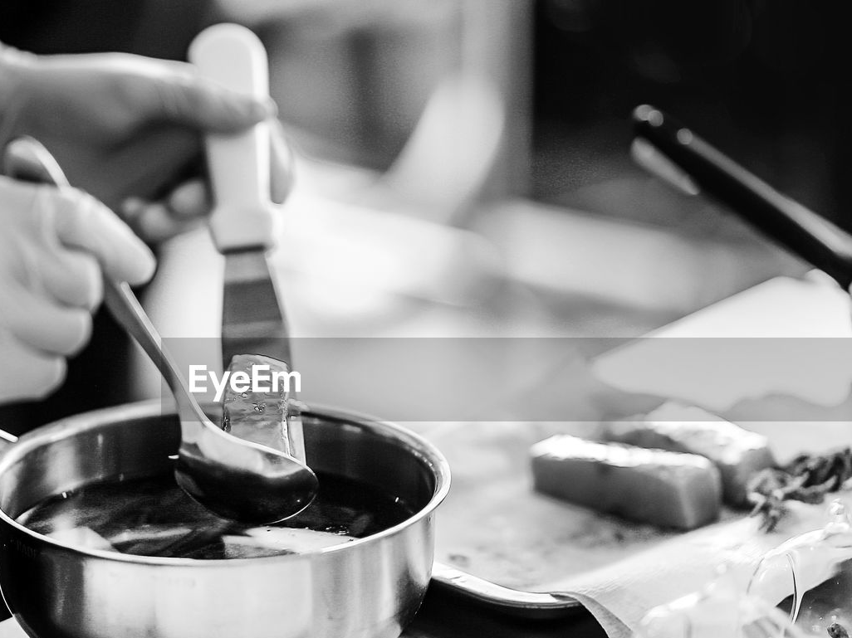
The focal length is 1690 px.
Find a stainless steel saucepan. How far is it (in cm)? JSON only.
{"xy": [188, 594], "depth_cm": 52.1}
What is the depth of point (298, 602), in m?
0.53
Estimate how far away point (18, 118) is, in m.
0.78
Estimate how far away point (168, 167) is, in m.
0.76
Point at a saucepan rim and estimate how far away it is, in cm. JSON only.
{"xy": [157, 410], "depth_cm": 63.5}
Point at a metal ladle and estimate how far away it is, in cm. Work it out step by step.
Pixel: (202, 440)
Edge pixels: (10, 143), (271, 523)
Apparent size = sqrt((271 - 10)**2 + (523 - 143)**2) = 461 px
Real size ~ 16.3 cm
Distance from the camera = focal length * real size / apparent size = 1690 * 16.3 / 461 = 59.8 cm
